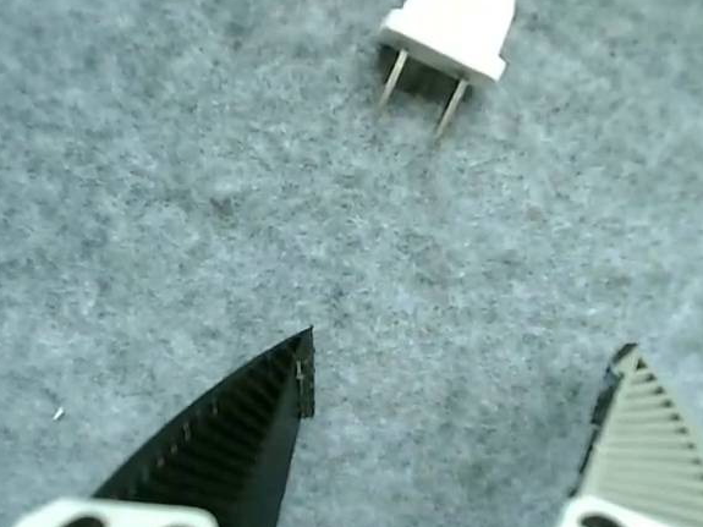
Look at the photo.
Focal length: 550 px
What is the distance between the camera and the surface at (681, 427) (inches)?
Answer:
3.8 inches.
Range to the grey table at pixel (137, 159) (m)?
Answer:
Somewhere near 0.118 metres.
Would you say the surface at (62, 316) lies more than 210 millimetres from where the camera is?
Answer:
No
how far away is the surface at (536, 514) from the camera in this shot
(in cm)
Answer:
Approximately 13.9 centimetres.
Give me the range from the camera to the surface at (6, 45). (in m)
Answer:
That's 0.113 metres.
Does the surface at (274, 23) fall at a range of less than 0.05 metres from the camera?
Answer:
No
